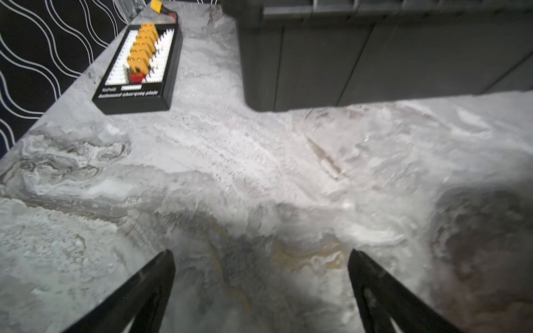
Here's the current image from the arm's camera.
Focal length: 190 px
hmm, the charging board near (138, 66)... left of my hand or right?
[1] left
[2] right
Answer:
1
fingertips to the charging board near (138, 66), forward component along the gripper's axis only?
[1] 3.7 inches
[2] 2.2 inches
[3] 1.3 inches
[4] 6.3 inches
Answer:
4
